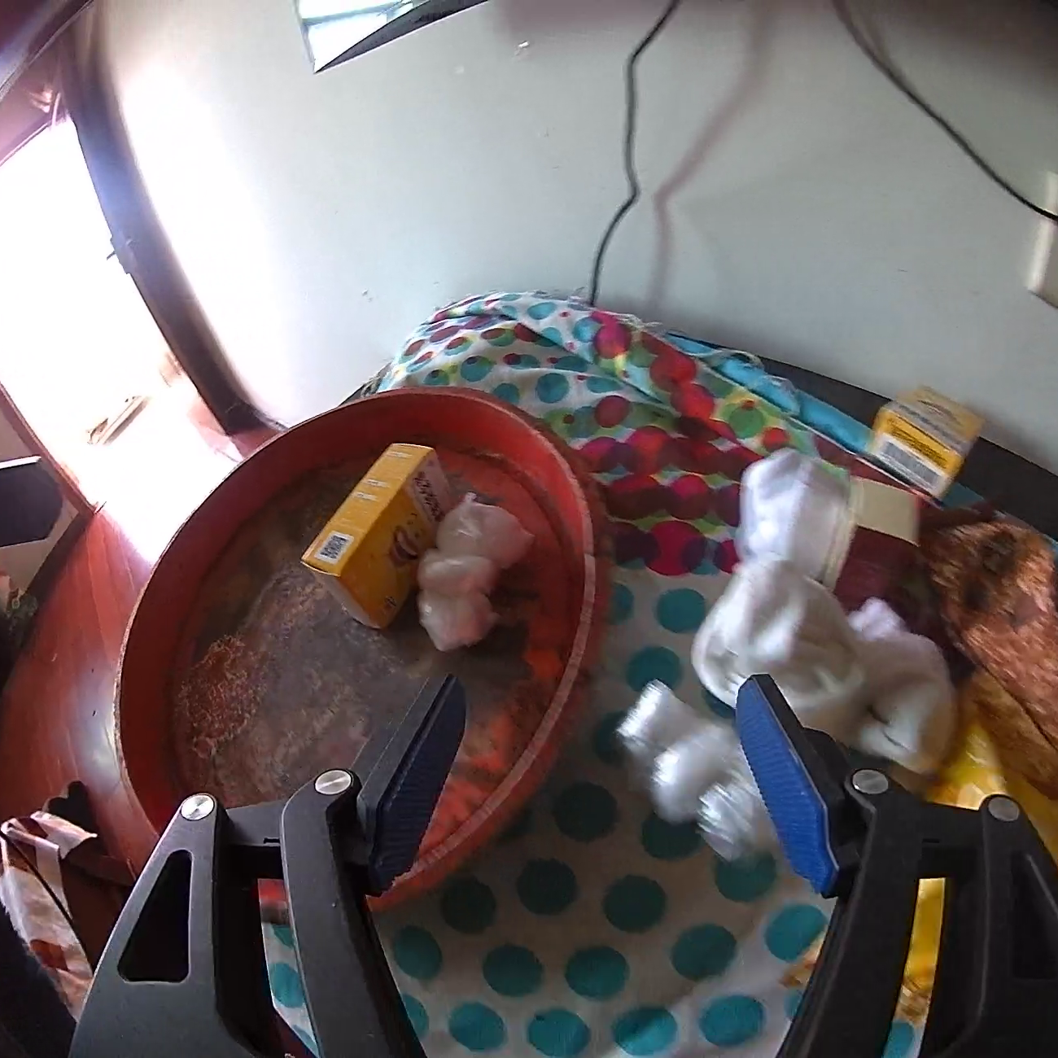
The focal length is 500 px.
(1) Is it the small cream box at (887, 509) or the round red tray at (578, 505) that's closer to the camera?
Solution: the small cream box
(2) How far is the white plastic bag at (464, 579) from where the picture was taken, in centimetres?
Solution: 22.6 centimetres
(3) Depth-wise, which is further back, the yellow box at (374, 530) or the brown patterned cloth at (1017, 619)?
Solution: the yellow box
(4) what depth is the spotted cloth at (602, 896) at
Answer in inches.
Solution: 6.3 inches
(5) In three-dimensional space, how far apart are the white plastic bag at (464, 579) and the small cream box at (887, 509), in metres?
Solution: 0.186 metres
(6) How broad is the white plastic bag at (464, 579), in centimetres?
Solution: 3.8 centimetres
